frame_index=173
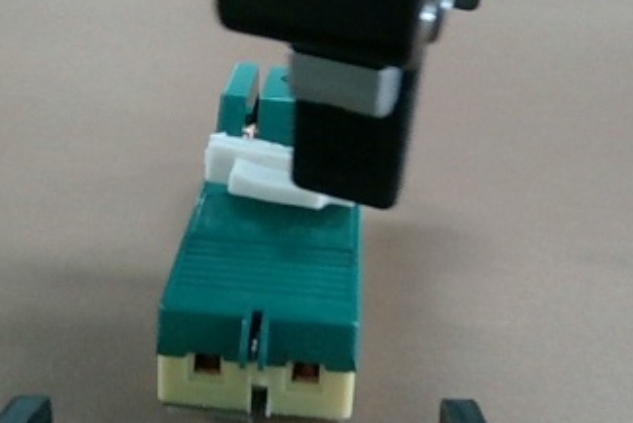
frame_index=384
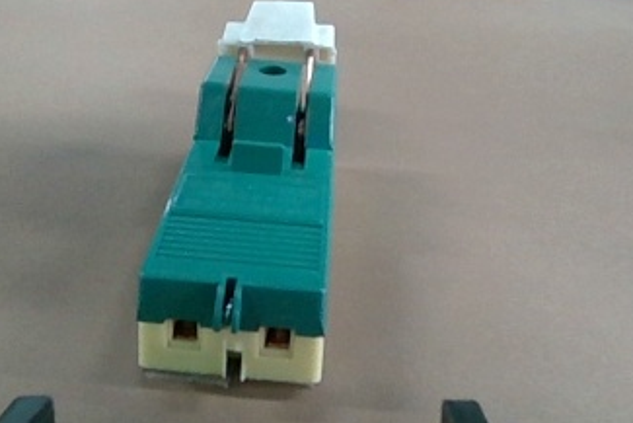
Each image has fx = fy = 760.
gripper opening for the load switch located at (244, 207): 0.04 meters
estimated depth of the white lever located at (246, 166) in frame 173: 0.18 meters
